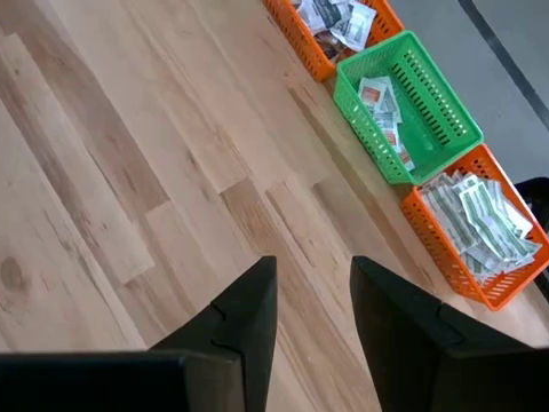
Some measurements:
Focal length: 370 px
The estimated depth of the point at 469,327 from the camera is 63 millimeters.
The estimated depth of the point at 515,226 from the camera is 381 millimeters.
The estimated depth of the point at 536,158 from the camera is 1568 millimeters.
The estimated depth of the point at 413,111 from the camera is 453 millimeters.
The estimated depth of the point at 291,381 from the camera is 363 millimeters.
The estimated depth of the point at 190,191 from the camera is 384 millimeters.
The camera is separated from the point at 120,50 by 401 millimeters.
